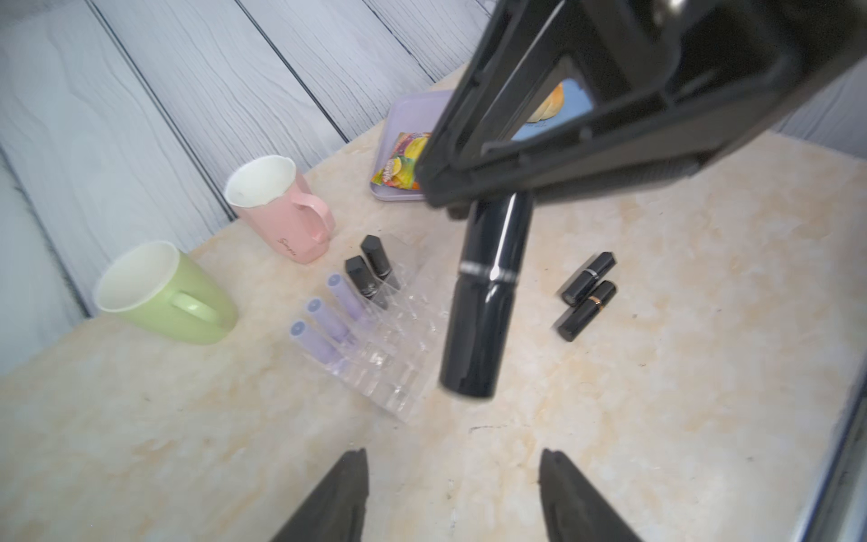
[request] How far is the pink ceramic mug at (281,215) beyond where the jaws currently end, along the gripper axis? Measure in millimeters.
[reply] Approx. 269 millimeters.
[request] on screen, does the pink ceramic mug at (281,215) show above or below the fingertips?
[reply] The pink ceramic mug at (281,215) appears above the fingertips in the picture.
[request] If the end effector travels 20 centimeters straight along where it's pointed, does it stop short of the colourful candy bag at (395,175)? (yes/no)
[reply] Yes.
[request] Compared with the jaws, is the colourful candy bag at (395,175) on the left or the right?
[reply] Should be left.
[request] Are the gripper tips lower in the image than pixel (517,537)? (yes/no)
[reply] No.
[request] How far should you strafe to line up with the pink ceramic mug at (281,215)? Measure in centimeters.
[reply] Just about 17.9 centimeters left.
